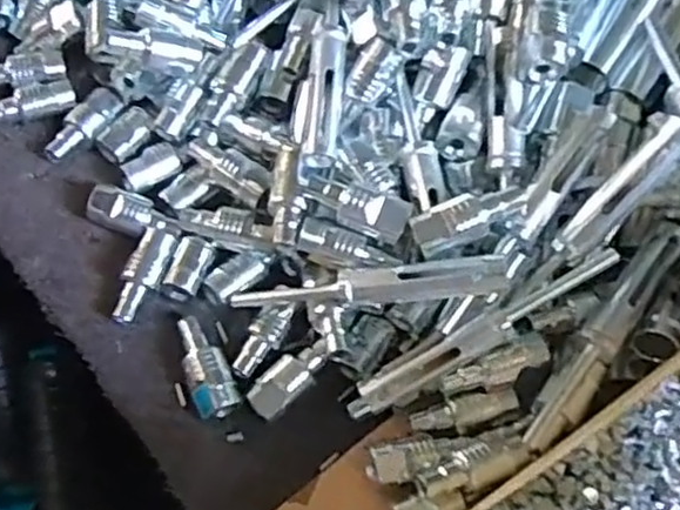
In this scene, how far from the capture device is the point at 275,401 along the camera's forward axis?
0.370m

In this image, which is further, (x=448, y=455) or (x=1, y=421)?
(x=1, y=421)

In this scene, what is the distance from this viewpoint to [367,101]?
0.408 metres

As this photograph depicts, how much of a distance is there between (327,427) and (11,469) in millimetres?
201

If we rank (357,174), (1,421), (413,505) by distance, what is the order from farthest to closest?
(1,421)
(357,174)
(413,505)

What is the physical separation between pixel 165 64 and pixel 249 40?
5.0 centimetres

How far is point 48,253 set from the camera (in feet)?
1.295

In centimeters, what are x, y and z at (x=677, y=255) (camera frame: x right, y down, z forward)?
(15.8, 0.0, 39.4)

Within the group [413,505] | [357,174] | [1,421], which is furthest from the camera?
[1,421]

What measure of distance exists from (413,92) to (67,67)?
20.1 cm

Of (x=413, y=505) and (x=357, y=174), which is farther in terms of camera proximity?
(x=357, y=174)

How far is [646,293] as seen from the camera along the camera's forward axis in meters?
0.382

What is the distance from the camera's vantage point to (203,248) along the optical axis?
1.304 feet

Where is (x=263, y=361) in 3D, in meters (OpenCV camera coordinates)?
(-0.040, 0.053, 0.380)

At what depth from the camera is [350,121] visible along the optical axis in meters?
0.409

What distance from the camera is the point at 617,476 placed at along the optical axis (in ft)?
1.152

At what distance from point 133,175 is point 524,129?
0.203m

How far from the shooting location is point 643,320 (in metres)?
0.385

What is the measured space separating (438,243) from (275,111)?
0.134 m

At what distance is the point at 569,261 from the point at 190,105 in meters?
0.210

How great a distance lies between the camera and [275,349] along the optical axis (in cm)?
38.4

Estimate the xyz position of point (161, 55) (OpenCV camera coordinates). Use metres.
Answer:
(-0.096, -0.106, 0.395)
